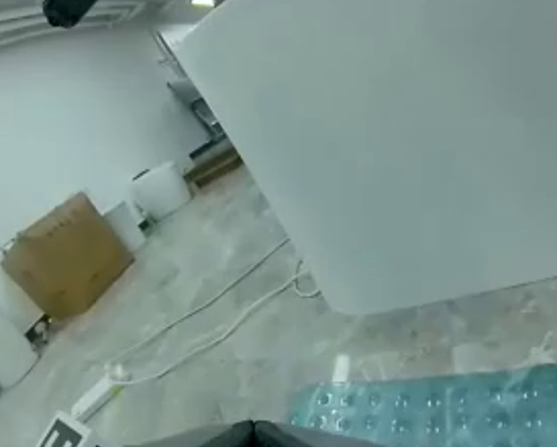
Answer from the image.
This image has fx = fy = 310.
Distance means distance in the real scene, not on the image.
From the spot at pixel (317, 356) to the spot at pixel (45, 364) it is 1.64 metres.
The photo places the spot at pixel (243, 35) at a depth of 0.39 metres.
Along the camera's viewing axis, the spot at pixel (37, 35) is 2.67 metres out.
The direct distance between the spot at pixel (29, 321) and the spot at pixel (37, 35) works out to 3.04 metres.
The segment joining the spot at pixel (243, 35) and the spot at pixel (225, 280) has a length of 0.80 metres.
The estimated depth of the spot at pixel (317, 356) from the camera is 0.54 metres.
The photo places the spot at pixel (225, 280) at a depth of 1.04 metres.
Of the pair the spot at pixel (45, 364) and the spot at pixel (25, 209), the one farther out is the spot at pixel (25, 209).
